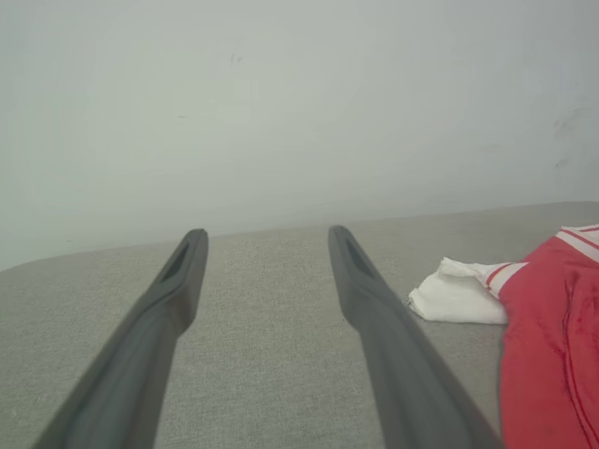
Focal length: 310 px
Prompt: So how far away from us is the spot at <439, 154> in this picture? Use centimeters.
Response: ~65.1cm

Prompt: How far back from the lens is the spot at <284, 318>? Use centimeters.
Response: ~29.1cm

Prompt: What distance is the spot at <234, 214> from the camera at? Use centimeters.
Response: ~61.7cm

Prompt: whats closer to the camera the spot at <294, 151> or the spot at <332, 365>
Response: the spot at <332, 365>

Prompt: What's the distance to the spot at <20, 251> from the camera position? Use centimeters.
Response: ~56.9cm

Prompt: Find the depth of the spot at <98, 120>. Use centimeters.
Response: ~49.5cm

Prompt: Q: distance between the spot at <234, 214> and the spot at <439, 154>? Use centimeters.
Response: ~44.5cm

